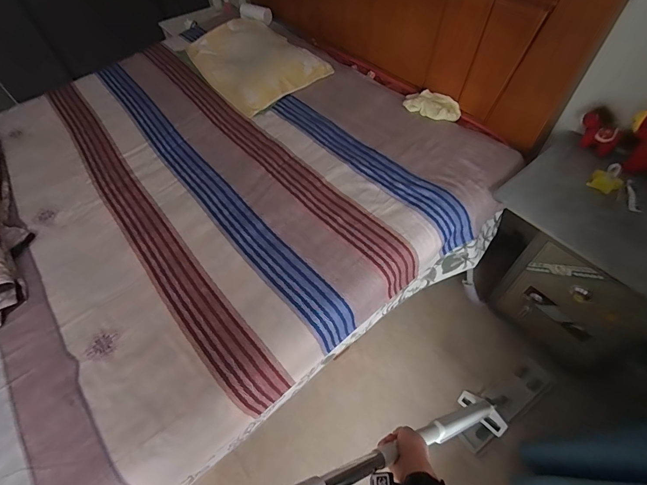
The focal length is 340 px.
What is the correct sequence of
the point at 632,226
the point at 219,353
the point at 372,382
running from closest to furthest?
the point at 219,353
the point at 632,226
the point at 372,382

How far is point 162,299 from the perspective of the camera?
929mm

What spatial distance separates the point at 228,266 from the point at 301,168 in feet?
1.414

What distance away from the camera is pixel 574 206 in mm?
997

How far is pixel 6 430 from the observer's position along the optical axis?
0.752 metres

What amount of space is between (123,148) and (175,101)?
31.6cm

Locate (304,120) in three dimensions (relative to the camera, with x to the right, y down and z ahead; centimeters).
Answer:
(-7.6, -47.8, 133.2)

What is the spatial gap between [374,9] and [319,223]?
3.589 feet

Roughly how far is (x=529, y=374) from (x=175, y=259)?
1.287 m

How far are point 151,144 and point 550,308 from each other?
1.534m

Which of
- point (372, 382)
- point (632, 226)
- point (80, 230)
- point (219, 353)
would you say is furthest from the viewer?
point (372, 382)

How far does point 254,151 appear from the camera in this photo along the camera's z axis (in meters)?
1.245

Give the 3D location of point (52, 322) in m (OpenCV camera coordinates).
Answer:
(-0.729, 0.216, 0.901)

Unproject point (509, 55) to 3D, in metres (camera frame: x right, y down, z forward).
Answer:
(0.580, -0.583, 1.072)

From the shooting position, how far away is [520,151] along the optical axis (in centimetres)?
119.1

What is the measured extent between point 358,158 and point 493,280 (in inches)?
37.31

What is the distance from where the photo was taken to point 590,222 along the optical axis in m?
0.971

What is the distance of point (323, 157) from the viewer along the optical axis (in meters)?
1.182

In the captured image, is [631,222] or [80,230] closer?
[631,222]

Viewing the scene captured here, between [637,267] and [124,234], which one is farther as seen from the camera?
[124,234]

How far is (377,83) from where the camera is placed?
140.9 centimetres

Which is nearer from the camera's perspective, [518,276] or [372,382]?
[518,276]

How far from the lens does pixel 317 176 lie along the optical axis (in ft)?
3.764
